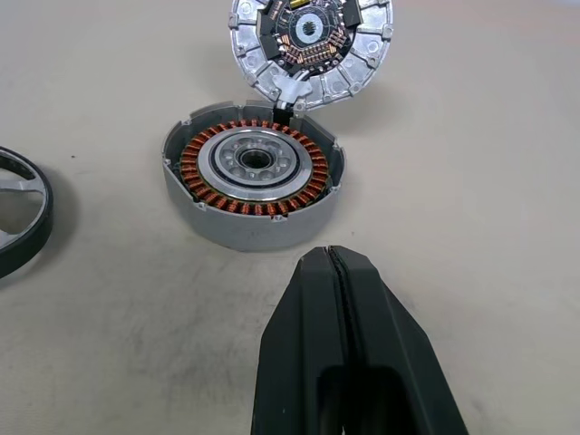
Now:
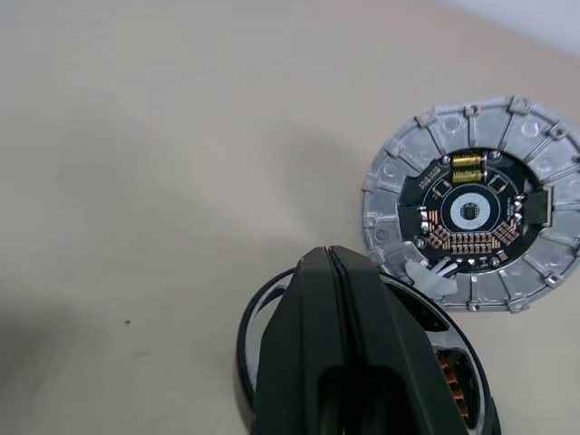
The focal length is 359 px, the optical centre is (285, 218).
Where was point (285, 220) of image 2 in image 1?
[199, 92]
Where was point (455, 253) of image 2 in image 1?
[307, 64]
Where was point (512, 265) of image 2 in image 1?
[345, 59]
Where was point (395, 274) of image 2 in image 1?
[267, 89]
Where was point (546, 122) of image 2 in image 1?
out of view
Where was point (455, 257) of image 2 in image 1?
[308, 67]
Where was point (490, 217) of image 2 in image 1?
[324, 29]
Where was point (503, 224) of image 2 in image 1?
[334, 32]
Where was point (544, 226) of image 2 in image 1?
[358, 23]
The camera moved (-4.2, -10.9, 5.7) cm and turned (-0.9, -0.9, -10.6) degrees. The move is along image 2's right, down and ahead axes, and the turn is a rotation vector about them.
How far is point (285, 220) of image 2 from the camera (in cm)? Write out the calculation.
Same point in image 1: (199, 92)
Lens distortion: small
With the camera's turn undone = (199, 92) rotated by (0.9, 0.9, 10.6) degrees = (230, 73)
Shift in y = 73 − 220 = -147 px
Pixels from centre = 73 − 218 = -145 px
Depth = (focal length × move down − pixels from centre × move ahead) / shift = (359 × (-10.9) − (-145) × 5.7) / (-147) = (-3913.1 − (-826.5)) / (-147) = -3086.6 / (-147) = 21.0 cm
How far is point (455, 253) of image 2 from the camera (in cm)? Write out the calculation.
Same point in image 1: (307, 64)
Lens distortion: small
With the camera's turn undone = (307, 64) rotated by (0.9, 0.9, 10.6) degrees = (342, 64)
Shift in y = 64 − 253 = -189 px
Pixels from centre = 64 − 218 = -154 px
Depth = (focal length × move down − pixels from centre × move ahead) / shift = (359 × (-10.9) − (-154) × 5.7) / (-189) = (-3913.1 − (-877.8)) / (-189) = -3035.3 / (-189) = 16.1 cm
